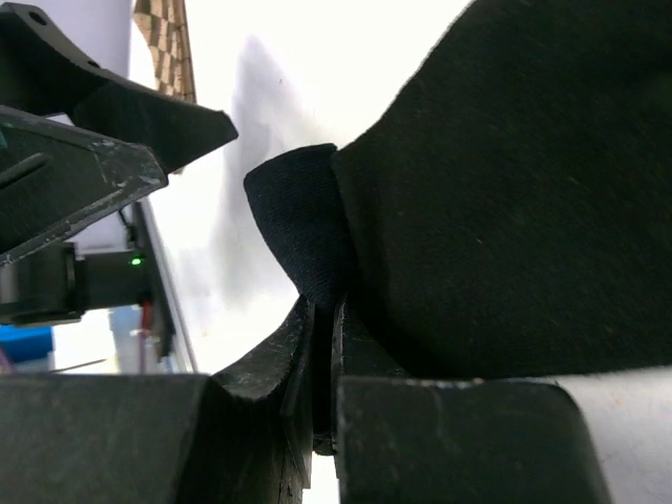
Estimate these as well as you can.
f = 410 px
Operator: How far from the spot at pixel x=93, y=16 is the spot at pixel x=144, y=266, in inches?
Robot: About 13.0 in.
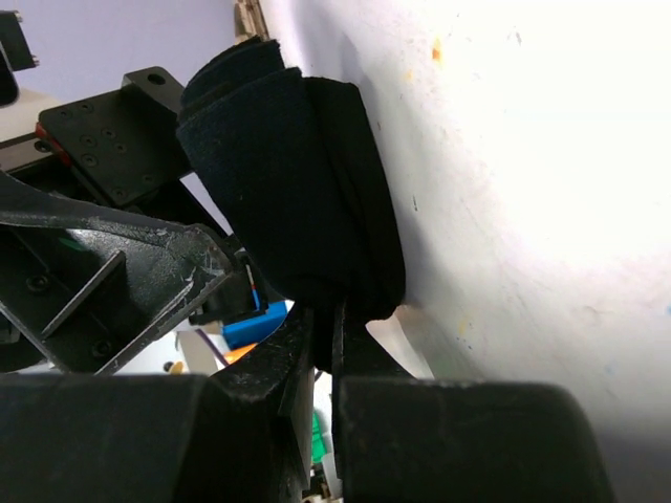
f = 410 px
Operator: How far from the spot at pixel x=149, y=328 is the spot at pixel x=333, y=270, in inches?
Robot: About 2.3 in.
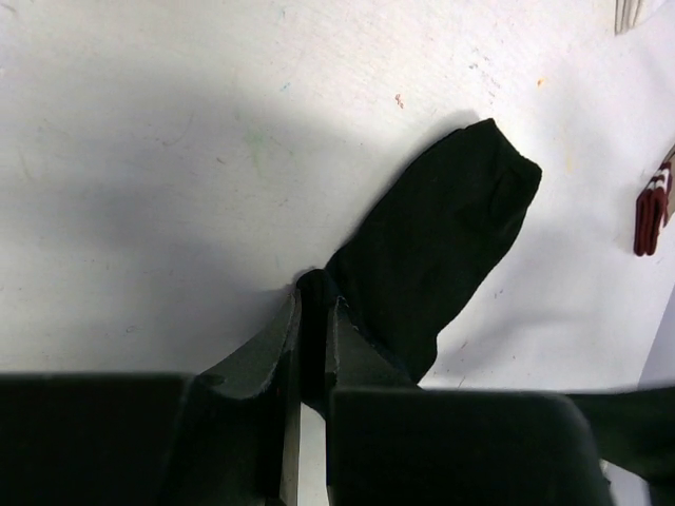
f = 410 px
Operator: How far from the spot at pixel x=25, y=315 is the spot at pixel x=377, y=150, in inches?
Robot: About 4.9 in.
